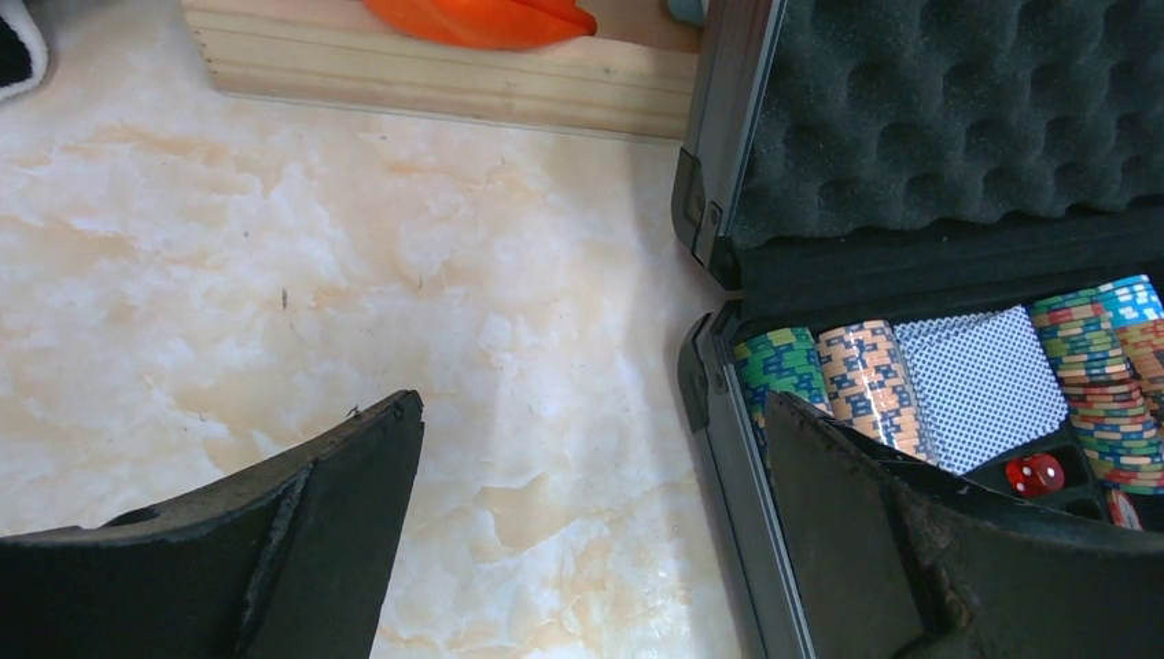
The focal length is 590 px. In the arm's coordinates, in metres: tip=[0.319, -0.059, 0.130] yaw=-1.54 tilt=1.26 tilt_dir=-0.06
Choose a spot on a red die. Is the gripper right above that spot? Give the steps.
Red die: pixel (1037, 470)
Where the gripper would land: (523, 472)
Offset right in the picture ≈ 0.262 m
Offset up in the picture ≈ 0.007 m
Picture right, in the arm's axes = (cos(yaw), sin(yaw)) = (cos(-1.54), sin(-1.54)) = (0.031, -1.000)
Picture up, in the arm's axes = (-sin(yaw), cos(yaw)) = (1.000, 0.031)
Move = offset right × picture right + offset up × picture up = 0.262 × (0.031, -1.000) + 0.007 × (1.000, 0.031) = (0.015, -0.262) m
Target = tip + move = (0.319, -0.059) + (0.015, -0.262) = (0.334, -0.321) m
Length of the move = √(0.015² + (-0.262)²) = 0.262 m
Lined up (within 0.02 m)? 0.262 ≥ 0.02, so no
